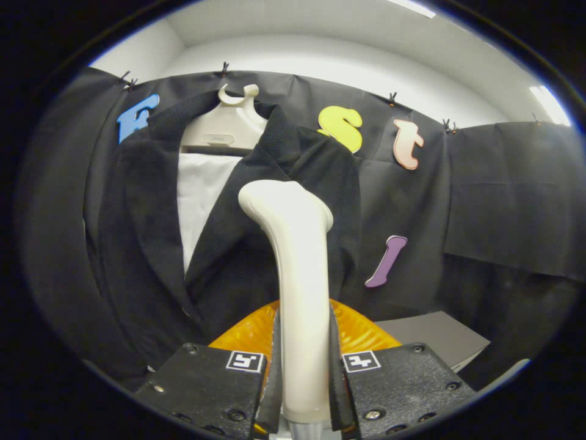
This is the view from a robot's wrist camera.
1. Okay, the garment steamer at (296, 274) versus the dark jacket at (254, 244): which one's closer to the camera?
The garment steamer
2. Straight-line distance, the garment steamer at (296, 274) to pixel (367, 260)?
29.5 inches
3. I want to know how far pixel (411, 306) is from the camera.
32.4 inches
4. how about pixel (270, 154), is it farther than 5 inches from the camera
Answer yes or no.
Yes
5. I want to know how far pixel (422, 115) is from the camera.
29.4 inches
